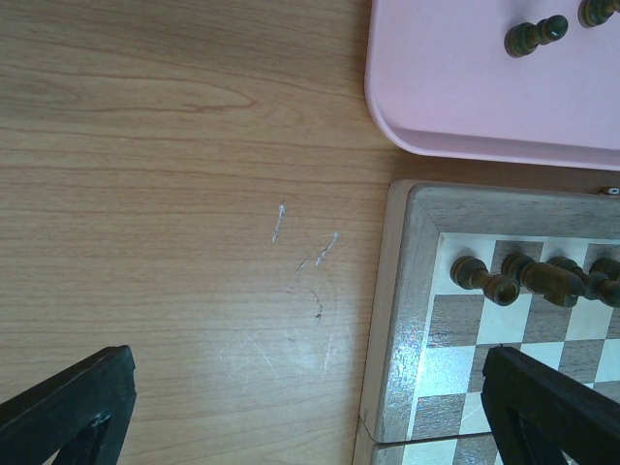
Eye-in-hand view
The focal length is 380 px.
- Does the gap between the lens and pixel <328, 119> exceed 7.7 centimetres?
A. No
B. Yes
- B.
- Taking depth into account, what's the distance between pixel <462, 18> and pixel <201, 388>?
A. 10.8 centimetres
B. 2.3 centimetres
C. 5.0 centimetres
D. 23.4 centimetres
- D.
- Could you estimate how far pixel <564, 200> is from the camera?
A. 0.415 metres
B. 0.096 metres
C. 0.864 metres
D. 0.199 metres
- D.
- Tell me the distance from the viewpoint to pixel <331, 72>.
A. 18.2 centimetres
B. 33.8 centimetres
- A.
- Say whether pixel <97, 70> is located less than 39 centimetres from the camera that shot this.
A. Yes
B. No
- A.
